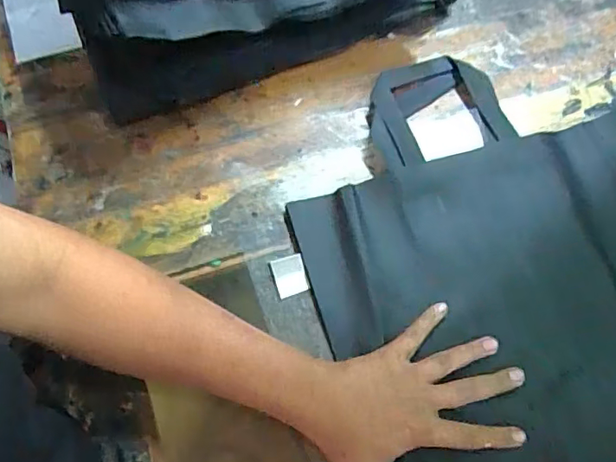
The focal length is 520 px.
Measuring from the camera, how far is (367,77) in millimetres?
592

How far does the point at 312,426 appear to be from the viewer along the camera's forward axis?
15.15 inches

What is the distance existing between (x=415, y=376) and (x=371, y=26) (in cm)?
36.4

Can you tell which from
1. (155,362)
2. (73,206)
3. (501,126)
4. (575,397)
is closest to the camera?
(155,362)

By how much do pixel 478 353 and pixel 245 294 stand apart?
216mm

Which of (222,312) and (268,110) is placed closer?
(222,312)

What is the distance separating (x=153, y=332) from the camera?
369 mm

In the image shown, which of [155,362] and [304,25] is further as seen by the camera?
[304,25]

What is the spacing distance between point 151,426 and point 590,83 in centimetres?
58.5

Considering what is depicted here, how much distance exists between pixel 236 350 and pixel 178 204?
20.0cm

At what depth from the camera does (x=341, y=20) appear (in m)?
0.545

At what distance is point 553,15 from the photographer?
64.7 cm

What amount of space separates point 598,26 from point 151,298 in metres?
0.601

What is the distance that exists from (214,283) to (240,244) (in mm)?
47

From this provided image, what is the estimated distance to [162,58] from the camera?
54.7cm

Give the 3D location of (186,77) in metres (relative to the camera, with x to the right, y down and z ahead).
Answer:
(-0.133, -0.165, 0.575)

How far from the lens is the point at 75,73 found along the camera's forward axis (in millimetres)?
591

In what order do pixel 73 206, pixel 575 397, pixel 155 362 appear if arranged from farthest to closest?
pixel 73 206
pixel 575 397
pixel 155 362

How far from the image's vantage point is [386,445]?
39.3 centimetres

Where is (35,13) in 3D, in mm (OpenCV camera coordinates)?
(-315, -249, 613)

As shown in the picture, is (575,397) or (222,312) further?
(575,397)

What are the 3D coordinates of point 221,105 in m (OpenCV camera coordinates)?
(-0.095, -0.136, 0.580)

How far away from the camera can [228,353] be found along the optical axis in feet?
1.239
